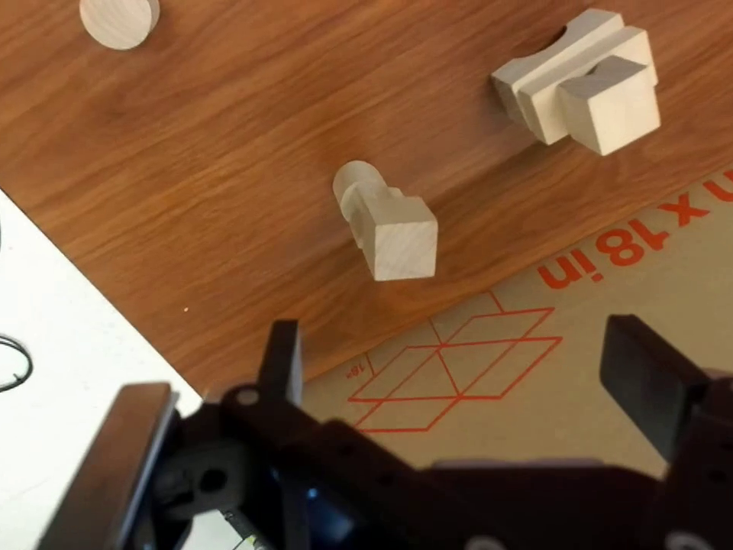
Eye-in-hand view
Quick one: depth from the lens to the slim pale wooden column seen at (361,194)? 28.6 cm
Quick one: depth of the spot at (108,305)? 116.9 cm
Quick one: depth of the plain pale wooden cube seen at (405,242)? 24.5 cm
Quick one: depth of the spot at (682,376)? 12.7 cm
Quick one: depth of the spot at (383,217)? 25.1 cm
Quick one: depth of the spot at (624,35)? 26.8 cm
